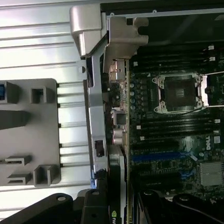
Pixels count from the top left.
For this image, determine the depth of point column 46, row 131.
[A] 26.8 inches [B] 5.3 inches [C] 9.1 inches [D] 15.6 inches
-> [D] 15.6 inches
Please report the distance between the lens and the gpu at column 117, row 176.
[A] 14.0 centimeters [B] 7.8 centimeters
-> [A] 14.0 centimeters
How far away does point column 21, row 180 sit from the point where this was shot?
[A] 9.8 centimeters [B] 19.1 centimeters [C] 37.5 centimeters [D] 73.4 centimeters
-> [C] 37.5 centimeters
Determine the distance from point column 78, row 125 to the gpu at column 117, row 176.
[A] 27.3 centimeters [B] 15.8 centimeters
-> [A] 27.3 centimeters
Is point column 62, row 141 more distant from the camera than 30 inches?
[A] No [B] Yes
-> [A] No
